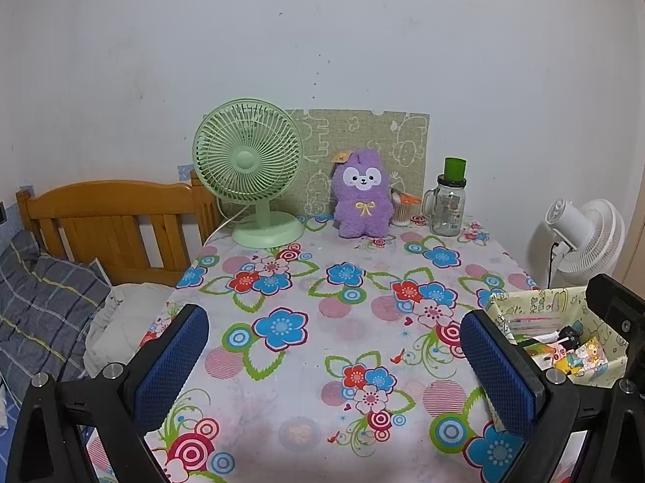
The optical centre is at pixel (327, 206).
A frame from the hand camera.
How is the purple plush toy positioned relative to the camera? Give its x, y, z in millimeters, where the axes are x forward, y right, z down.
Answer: (708, 66, -90)
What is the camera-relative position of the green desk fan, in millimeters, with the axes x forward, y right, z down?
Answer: (533, -154, -141)
